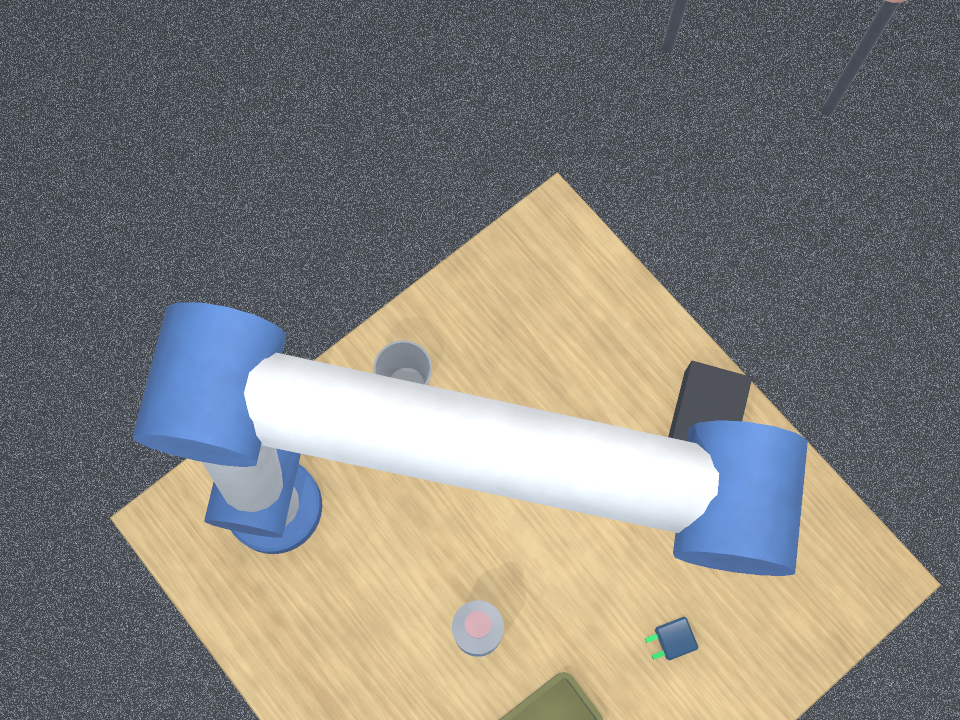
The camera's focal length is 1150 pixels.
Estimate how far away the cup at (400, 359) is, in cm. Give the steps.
Physical size: about 7.2 cm
Endpoints: (377, 354), (431, 366)
Size in pixels = sqrt((431 - 377)^2 + (366 - 354)^2) = 55 px
Distance from the camera = focal length * physical size / size in pixels = 1150 * 7.2 / 55 = 150.5 cm
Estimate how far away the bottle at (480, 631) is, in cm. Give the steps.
Physical size: about 6.3 cm
Endpoints: (466, 603), (490, 652)
Size in pixels = sqrt((490 - 466)^2 + (652 - 603)^2) = 55 px
Distance from the camera = focal length * physical size / size in pixels = 1150 * 6.3 / 55 = 131.7 cm
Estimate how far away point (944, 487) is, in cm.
230.4
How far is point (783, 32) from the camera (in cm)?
259.3
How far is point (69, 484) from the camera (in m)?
2.304
